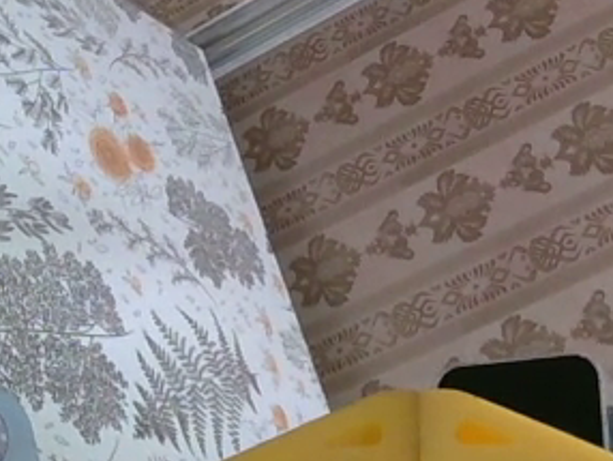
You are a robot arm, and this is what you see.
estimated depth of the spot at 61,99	54.4 cm
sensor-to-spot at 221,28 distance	83.1 cm
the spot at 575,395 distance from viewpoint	19.1 cm
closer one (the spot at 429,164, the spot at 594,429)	the spot at 594,429
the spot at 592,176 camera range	69.4 cm
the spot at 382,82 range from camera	78.8 cm
